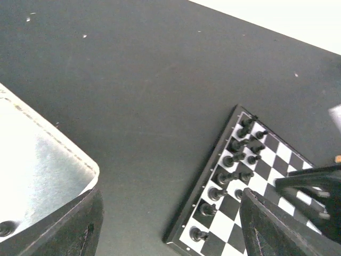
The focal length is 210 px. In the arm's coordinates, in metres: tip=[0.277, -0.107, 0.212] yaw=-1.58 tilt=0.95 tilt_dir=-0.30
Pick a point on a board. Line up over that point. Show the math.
Board: at (282, 154)
Where the gripper would land: (114, 218)
Gap right in the picture ≈ 0.296 m
Gap up in the picture ≈ 0.120 m
Picture right, in the arm's axes = (cos(yaw), sin(yaw)) = (cos(-1.58), sin(-1.58)) = (-0.009, -1.000)
Picture up, in the arm's axes = (-sin(yaw), cos(yaw)) = (1.000, -0.009)
Move = gap right × picture right + gap up × picture up = 0.296 × (-0.009, -1.000) + 0.120 × (1.000, -0.009) = (0.117, -0.297) m
Goal = tip + move = (0.277, -0.107) + (0.117, -0.297) = (0.394, -0.404) m
Length of the move = √(0.117² + (-0.297)²) = 0.319 m
Lined up before the move (within 0.02 m)? 0.319 ≥ 0.02, so no
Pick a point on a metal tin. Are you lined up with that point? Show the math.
Metal tin: at (43, 166)
Where the gripper would land: (114, 218)
Gap right in the picture ≈ -0.097 m
Gap up in the picture ≈ 0.059 m
Picture right, in the arm's axes = (cos(yaw), sin(yaw)) = (cos(-1.58), sin(-1.58)) = (-0.009, -1.000)
Picture up, in the arm's axes = (-sin(yaw), cos(yaw)) = (1.000, -0.009)
Move = gap right × picture right + gap up × picture up = -0.097 × (-0.009, -1.000) + 0.059 × (1.000, -0.009) = (0.060, 0.096) m
Goal = tip + move = (0.277, -0.107) + (0.060, 0.096) = (0.337, -0.011) m
Length of the move = √(0.060² + 0.096²) = 0.113 m
Lined up (within 0.02 m)? 0.113 ≥ 0.02, so no
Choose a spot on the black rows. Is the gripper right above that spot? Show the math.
Black rows: at (233, 159)
Where the gripper would land: (114, 218)
Gap right in the picture ≈ 0.163 m
Gap up in the picture ≈ 0.089 m
Picture right, in the arm's axes = (cos(yaw), sin(yaw)) = (cos(-1.58), sin(-1.58)) = (-0.009, -1.000)
Picture up, in the arm's axes = (-sin(yaw), cos(yaw)) = (1.000, -0.009)
Move = gap right × picture right + gap up × picture up = 0.163 × (-0.009, -1.000) + 0.089 × (1.000, -0.009) = (0.088, -0.164) m
Goal = tip + move = (0.277, -0.107) + (0.088, -0.164) = (0.365, -0.271) m
Length of the move = √(0.088² + (-0.164)²) = 0.186 m
Lined up (within 0.02 m)? 0.186 ≥ 0.02, so no
